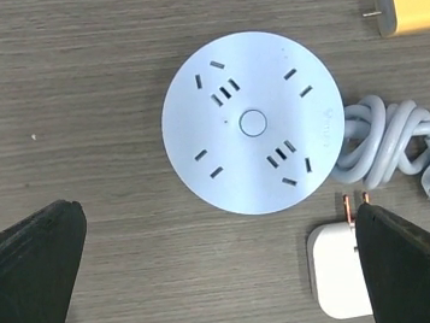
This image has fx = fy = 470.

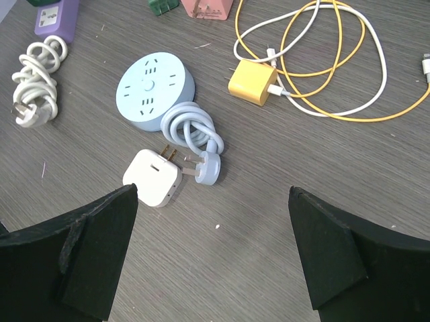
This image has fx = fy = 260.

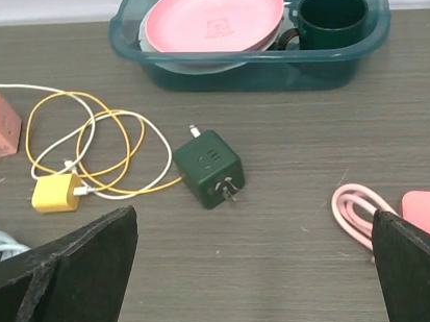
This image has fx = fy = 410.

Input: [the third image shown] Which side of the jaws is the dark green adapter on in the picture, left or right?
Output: left
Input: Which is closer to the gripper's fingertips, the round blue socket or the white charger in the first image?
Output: the round blue socket
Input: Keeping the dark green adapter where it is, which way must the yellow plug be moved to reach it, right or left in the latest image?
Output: right
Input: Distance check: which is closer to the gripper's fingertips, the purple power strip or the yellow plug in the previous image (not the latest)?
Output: the yellow plug
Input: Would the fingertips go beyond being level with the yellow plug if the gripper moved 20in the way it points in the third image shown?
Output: yes
